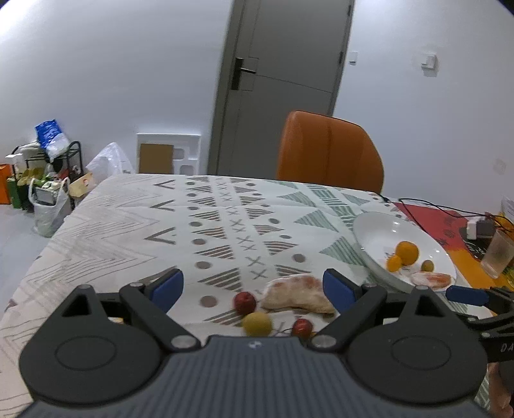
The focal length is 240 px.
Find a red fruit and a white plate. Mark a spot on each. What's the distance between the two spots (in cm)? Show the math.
Red fruit: pixel (245, 304), depth ≈ 22.3 cm
White plate: pixel (379, 232), depth ≈ 39.0 cm
Offset in the image plane ≈ 24.1 cm
Depth offset = 39.0 - 22.3 = 16.7 cm
Straight-line distance = sqrt(offset in the image plane^2 + depth offset^2) = sqrt(24.1^2 + 16.7^2) = 29.3 cm
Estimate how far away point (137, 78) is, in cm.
127.0
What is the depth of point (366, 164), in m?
0.84
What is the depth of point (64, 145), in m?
1.24
